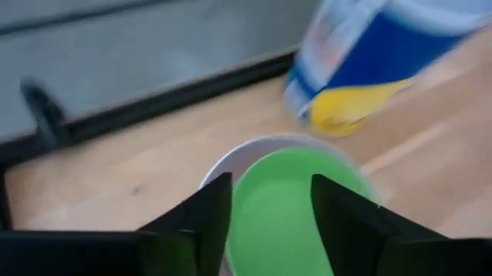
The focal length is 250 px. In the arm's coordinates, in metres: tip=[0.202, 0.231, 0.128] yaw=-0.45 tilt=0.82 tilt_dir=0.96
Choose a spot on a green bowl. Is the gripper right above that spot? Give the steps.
Green bowl: pixel (296, 203)
Going straight down, the gripper lands at: (234, 225)
Offset right in the picture: about 0.039 m
Offset up in the picture: about 0.009 m
Picture right, in the arm's axes = (cos(yaw), sin(yaw)) = (cos(-0.45), sin(-0.45)) = (0.900, -0.435)
Picture up, in the arm's axes = (-sin(yaw), cos(yaw)) = (0.435, 0.900)
Move = offset right * picture right + offset up * picture up = 0.039 * (0.900, -0.435) + 0.009 * (0.435, 0.900) = (0.039, -0.009) m
New position = tip + move = (0.202, 0.231) + (0.039, -0.009) = (0.241, 0.222) m
Distance to move = sqrt(0.039^2 + (-0.009)^2) = 0.040 m
Lined up (within 0.02 m)? 0.040 >= 0.02, so no
